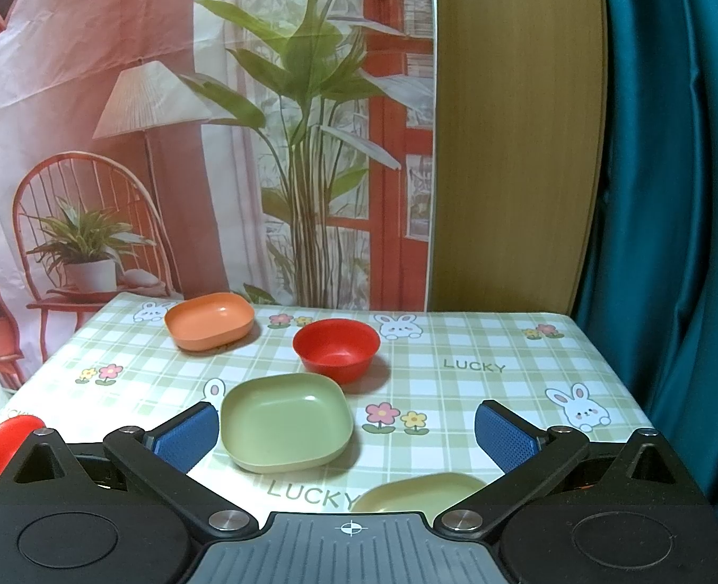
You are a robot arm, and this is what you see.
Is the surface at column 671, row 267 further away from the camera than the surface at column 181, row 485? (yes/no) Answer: yes
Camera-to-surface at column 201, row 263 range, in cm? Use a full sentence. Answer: The distance from the camera to the surface at column 201, row 263 comes out to 76.0 cm.
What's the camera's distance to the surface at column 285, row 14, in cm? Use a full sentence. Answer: In this image, the depth of the surface at column 285, row 14 is roughly 51.5 cm.
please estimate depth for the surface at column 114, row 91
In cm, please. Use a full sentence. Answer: In this image, the depth of the surface at column 114, row 91 is roughly 54.8 cm.
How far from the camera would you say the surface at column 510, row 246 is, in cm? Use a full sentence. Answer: In this image, the depth of the surface at column 510, row 246 is roughly 70.9 cm.
